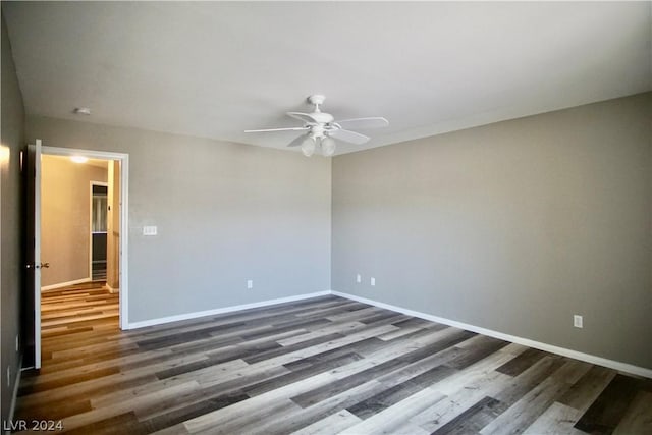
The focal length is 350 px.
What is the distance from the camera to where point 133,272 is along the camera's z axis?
175 inches

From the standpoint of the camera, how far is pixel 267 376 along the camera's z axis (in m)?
3.11

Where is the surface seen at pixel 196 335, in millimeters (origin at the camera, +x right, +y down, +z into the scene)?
(-1558, 1417, 4160)

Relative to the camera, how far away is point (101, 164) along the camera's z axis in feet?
25.3

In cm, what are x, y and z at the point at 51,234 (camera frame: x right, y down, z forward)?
(-537, 34, 678)

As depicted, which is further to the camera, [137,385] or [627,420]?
[137,385]

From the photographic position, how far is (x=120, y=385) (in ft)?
9.55

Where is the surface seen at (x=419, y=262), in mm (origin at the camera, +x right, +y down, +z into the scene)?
(1345, 647, 5004)

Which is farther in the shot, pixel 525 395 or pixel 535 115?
pixel 535 115

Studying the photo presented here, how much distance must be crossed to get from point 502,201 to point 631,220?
1.17m

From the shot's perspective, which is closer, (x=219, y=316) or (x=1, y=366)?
(x=1, y=366)

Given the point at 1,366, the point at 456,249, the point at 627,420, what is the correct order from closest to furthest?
the point at 1,366 < the point at 627,420 < the point at 456,249

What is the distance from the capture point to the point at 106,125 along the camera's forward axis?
4262 millimetres

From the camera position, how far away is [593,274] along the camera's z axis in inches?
135

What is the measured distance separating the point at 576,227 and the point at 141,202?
504 centimetres

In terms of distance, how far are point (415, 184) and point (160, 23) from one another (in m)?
3.84

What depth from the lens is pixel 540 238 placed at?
3.77 m

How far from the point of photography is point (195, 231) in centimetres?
494

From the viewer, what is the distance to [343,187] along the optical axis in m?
6.23

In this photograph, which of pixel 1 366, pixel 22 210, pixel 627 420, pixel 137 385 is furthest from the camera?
pixel 22 210

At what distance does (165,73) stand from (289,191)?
3285 mm

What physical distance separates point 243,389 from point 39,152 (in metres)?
2.94

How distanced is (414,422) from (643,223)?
2.73 metres
